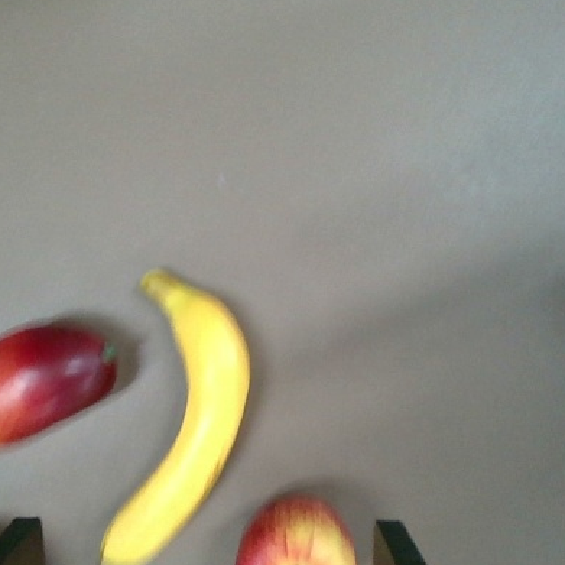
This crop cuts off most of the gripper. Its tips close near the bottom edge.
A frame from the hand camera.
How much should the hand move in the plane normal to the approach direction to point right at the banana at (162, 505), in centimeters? Left: 3.9cm, then down: 5.6cm
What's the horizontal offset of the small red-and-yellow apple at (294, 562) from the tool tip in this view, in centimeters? Right: 3.9cm
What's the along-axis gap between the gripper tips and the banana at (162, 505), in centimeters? 17.3cm
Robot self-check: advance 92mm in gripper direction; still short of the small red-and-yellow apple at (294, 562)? Yes
